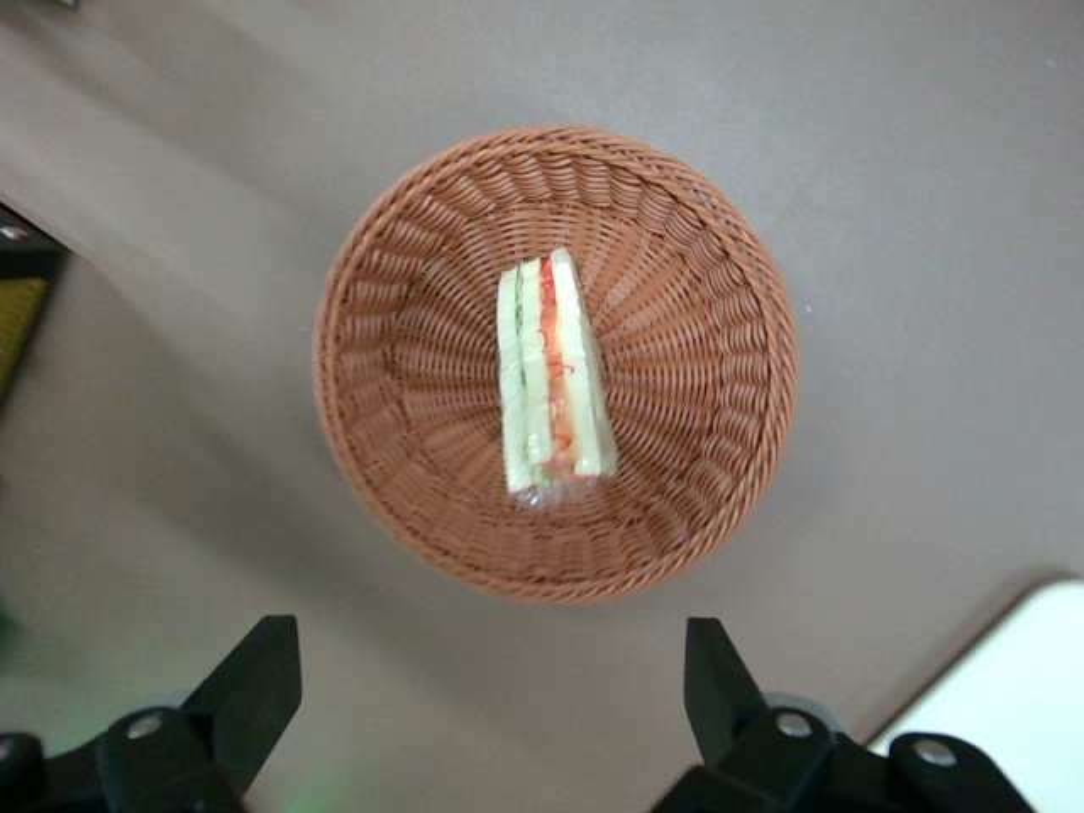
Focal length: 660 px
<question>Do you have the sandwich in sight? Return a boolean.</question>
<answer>True</answer>
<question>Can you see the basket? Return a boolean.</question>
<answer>True</answer>
